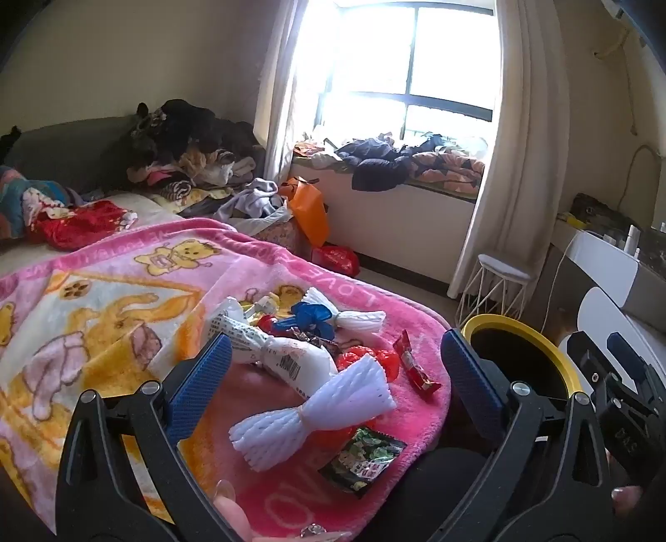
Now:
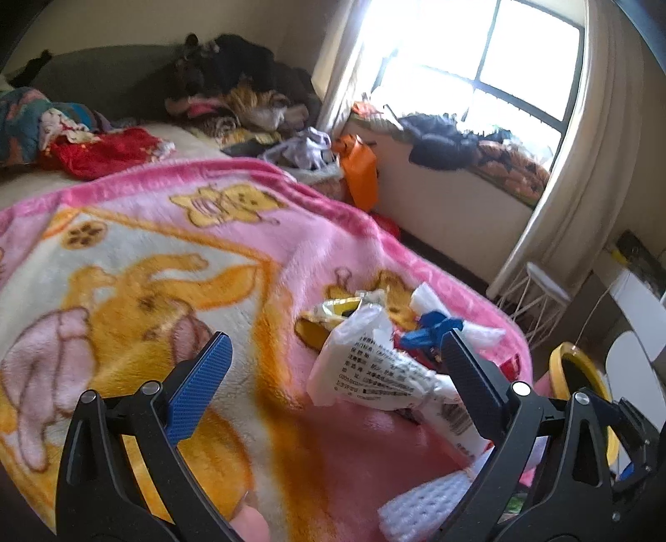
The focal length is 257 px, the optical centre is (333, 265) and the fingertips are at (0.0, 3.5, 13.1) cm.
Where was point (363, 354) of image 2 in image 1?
[216, 323]
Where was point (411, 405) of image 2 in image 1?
[254, 357]
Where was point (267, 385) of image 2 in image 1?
[179, 355]
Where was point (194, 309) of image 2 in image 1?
[146, 322]
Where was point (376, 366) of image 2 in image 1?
[224, 329]
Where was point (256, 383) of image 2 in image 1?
[175, 356]
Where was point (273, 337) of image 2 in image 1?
[188, 331]
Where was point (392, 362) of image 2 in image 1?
[233, 326]
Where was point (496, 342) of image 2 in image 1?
[380, 323]
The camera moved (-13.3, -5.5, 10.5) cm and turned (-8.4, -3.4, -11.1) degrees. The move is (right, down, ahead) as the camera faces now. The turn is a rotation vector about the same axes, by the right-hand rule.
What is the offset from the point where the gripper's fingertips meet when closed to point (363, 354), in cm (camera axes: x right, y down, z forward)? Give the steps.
In image 1: (216, 323)
Lens distortion: too large to triangulate
Depth by eye ≈ 15.5 cm
Right of the camera ≈ 1.9 cm
Down from the camera ≈ 5.6 cm
Offset = (right, down, depth) - fingertips = (1.9, 5.6, 15.5) - (0.0, 3.5, 13.1) = (1.9, 2.1, 2.4) cm
Would the fingertips close on that exact spot? no
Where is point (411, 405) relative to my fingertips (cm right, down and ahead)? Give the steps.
In image 1: (254, 357)
Lens distortion: too large to triangulate
Depth by eye ≈ 15.5 cm
Right of the camera ≈ 5.5 cm
Down from the camera ≈ 9.8 cm
Offset = (right, down, depth) - fingertips = (5.5, 9.8, 15.5) - (0.0, 3.5, 13.1) = (5.5, 6.3, 2.4) cm
Would the fingertips close on that exact spot? no
